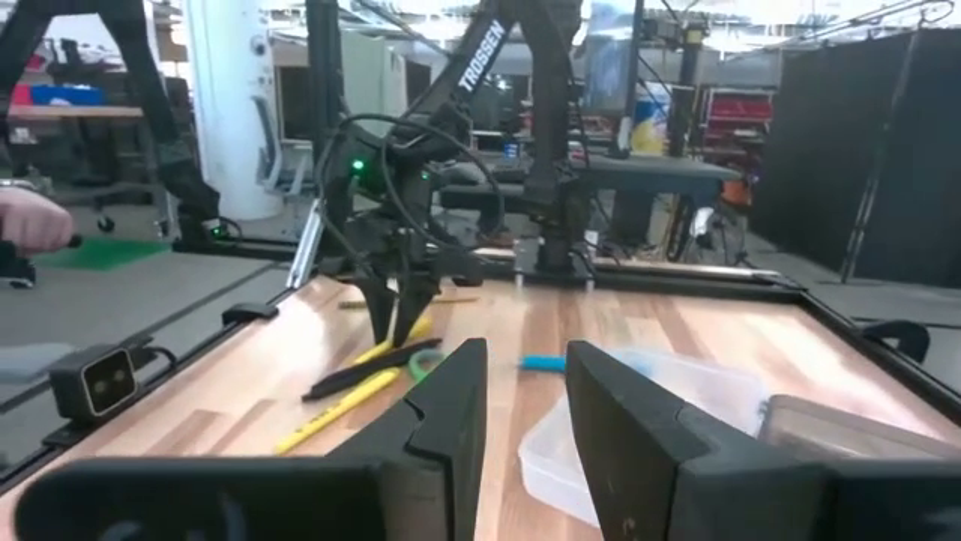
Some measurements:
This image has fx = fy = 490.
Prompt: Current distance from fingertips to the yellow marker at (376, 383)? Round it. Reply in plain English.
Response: From the fingertips, the distance to the yellow marker at (376, 383) comes to 36 cm.

